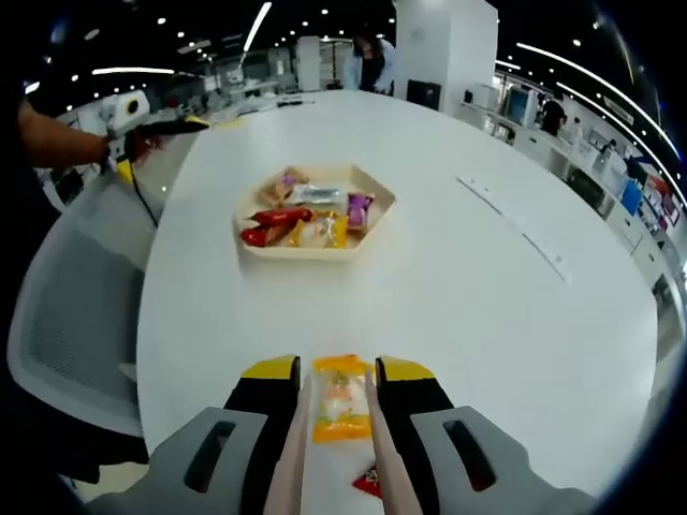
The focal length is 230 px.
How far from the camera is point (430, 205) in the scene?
334 mm

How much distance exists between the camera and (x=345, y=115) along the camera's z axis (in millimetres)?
762

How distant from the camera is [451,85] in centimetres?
187.0

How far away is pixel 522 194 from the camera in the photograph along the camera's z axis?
385 mm

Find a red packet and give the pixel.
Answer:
[368,481]

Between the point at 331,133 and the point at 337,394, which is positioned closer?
the point at 337,394

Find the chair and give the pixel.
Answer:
(75, 311)

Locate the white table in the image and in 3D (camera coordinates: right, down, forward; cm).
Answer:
(452, 311), at (11.6, 5.4, 21.0)

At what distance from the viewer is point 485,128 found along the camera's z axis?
2.210 m

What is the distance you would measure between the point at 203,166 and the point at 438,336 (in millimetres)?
620

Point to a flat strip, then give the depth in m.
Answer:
(515,226), 0.305 m

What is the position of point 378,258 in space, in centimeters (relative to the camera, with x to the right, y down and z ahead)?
(4.5, -0.1, 26.0)

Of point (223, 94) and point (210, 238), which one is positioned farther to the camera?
point (223, 94)

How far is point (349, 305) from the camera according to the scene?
220 millimetres

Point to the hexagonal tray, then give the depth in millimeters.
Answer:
(311, 253), 228 millimeters

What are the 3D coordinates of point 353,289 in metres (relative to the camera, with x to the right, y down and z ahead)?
(0.014, 0.031, 0.232)

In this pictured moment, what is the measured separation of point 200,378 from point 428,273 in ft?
0.865

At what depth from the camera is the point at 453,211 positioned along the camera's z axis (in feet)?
1.068

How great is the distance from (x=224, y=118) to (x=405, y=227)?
1.183 meters

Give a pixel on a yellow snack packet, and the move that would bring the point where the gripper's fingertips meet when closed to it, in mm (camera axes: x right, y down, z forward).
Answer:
[341, 399], offset (-10, 49, 18)

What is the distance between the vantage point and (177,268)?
25.2 cm

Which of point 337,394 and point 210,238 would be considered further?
point 210,238

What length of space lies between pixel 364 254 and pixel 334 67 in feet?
21.013
